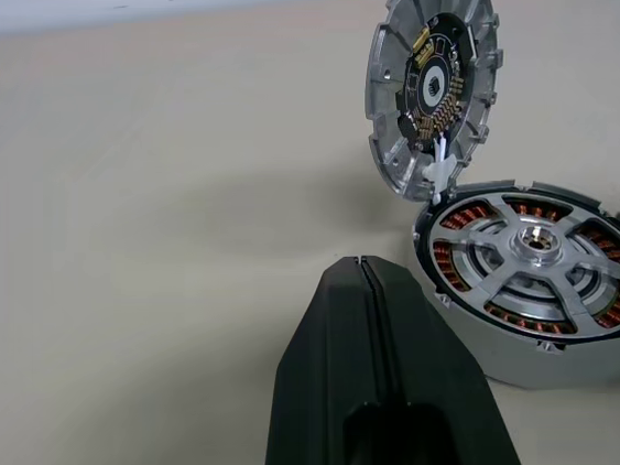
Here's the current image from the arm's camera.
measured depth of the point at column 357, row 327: 0.069 m
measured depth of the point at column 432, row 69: 0.171 m
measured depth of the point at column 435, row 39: 0.167 m
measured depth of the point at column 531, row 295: 0.151 m
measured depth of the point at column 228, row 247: 0.209 m
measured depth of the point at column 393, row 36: 0.144 m
